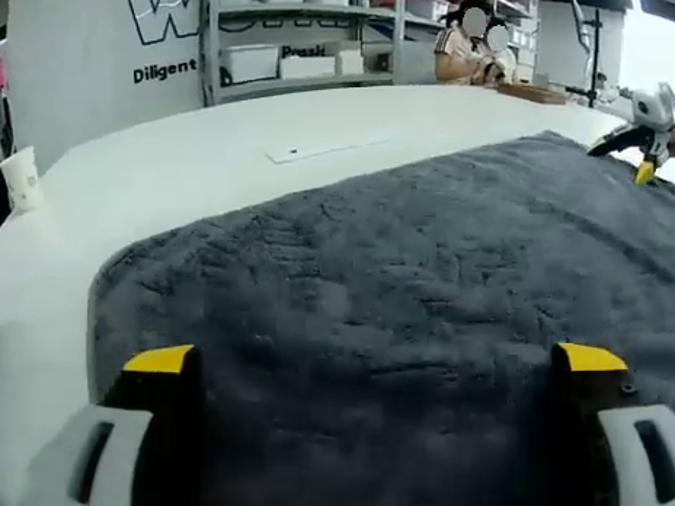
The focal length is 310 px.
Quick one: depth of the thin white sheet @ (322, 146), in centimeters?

38.9 cm

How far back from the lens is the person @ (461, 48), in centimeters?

127.5 cm

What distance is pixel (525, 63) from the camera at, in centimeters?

330.6 cm

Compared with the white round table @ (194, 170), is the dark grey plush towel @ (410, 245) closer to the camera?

Yep

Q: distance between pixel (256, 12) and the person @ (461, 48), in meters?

1.404 m

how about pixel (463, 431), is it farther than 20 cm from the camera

Nope

